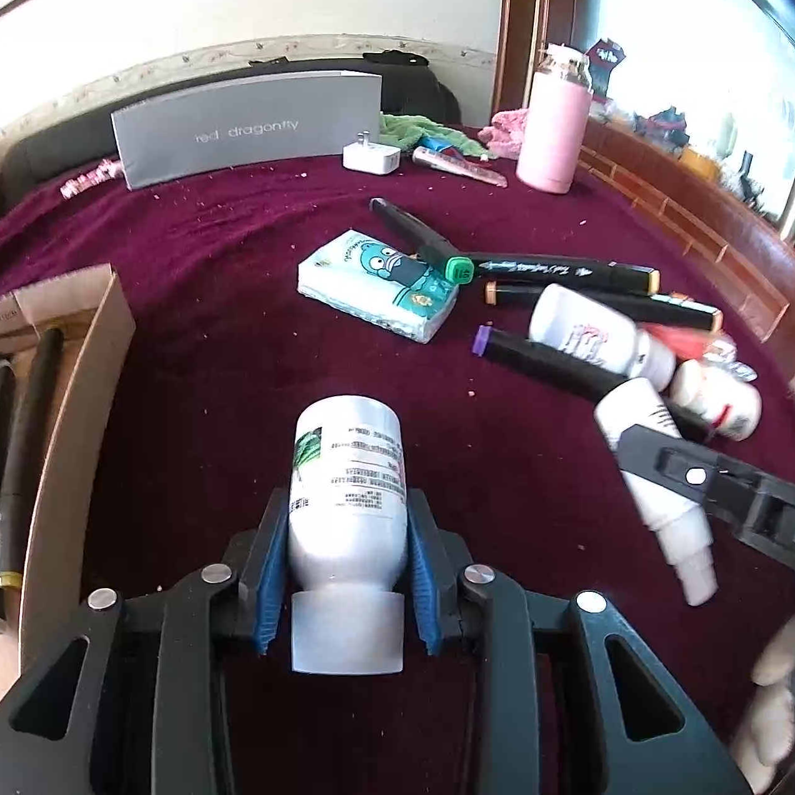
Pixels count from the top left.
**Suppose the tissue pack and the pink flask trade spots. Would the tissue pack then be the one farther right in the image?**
yes

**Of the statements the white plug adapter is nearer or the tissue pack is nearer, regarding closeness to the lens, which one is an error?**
the white plug adapter is nearer

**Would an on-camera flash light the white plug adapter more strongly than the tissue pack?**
no

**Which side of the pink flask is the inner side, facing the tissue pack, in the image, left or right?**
left

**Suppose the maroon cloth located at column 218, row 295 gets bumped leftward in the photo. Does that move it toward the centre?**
no

